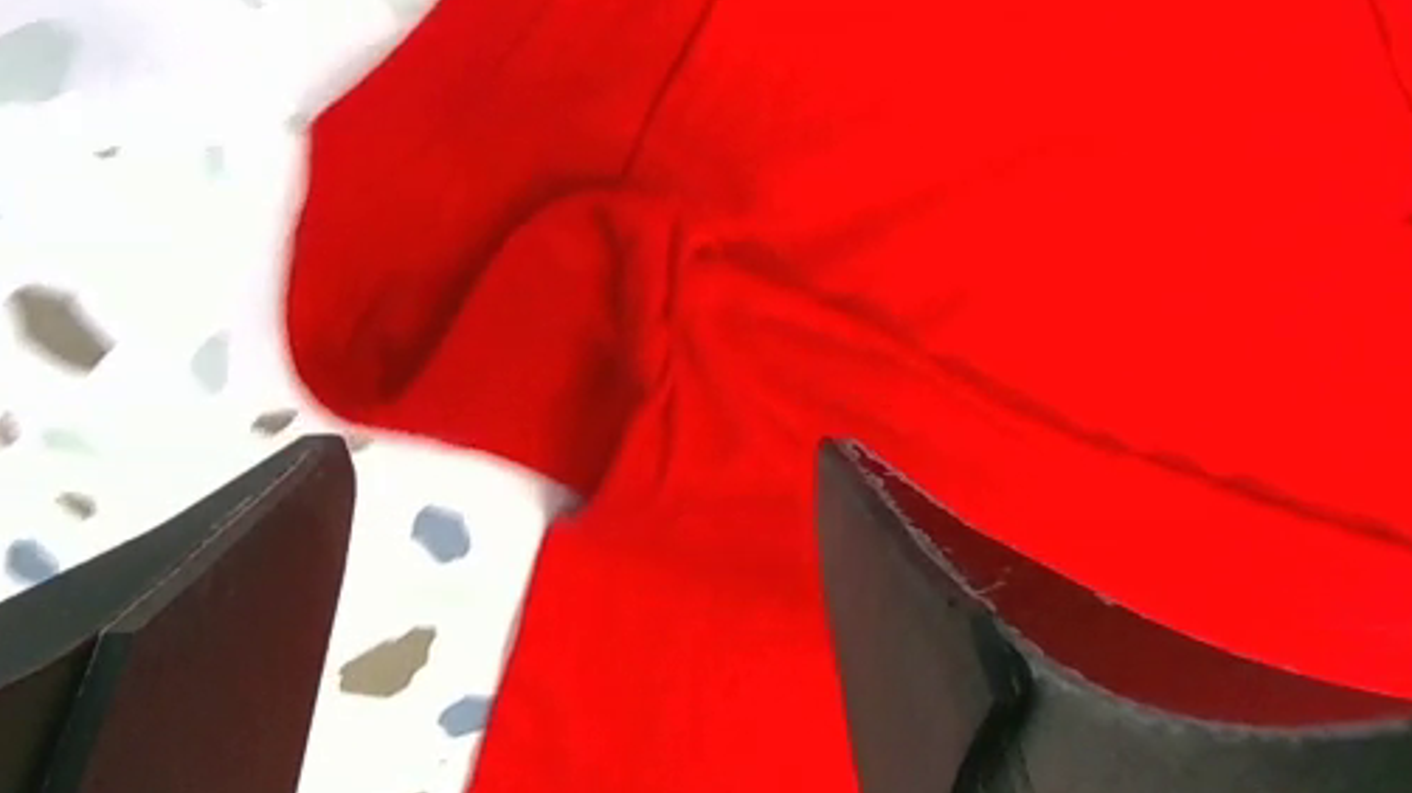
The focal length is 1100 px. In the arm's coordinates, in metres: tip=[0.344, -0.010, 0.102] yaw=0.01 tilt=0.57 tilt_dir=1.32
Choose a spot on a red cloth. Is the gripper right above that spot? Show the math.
Red cloth: pixel (968, 60)
Spot straight below the gripper: (524, 275)
Error right in the picture ~ 0.095 m
Error up in the picture ~ 0.045 m
Picture right, in the arm's axes = (cos(yaw), sin(yaw)) = (cos(0.01), sin(0.01)) = (1.000, 0.010)
Picture up, in the arm's axes = (-sin(yaw), cos(yaw)) = (-0.010, 1.000)
Move = error right * picture right + error up * picture up = 0.095 * (1.000, 0.010) + 0.045 * (-0.010, 1.000) = (0.095, 0.046) m
Goal = tip + move = (0.344, -0.010) + (0.095, 0.046) = (0.439, 0.036) m
Distance to move = sqrt(0.095**2 + 0.046**2) = 0.106 m
Lined up (within 0.02 m)? 0.106 >= 0.02, so no
